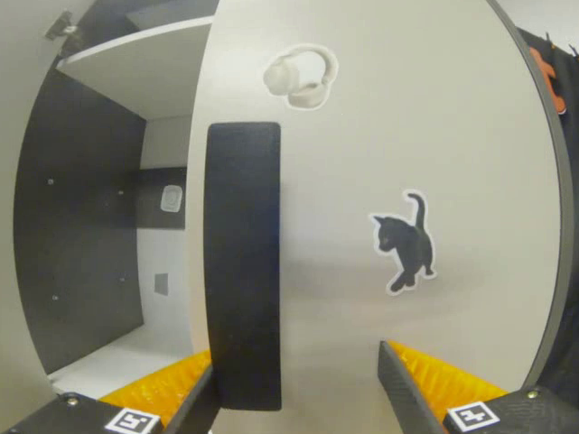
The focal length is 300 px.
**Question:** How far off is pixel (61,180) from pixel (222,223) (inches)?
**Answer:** 11.9 inches.

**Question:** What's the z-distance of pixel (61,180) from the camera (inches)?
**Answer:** 10.7 inches.

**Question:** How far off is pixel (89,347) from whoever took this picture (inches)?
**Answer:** 11.1 inches.

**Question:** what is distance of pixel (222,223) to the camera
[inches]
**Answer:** 4.7 inches.

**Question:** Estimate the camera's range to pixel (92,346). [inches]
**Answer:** 11.4 inches.

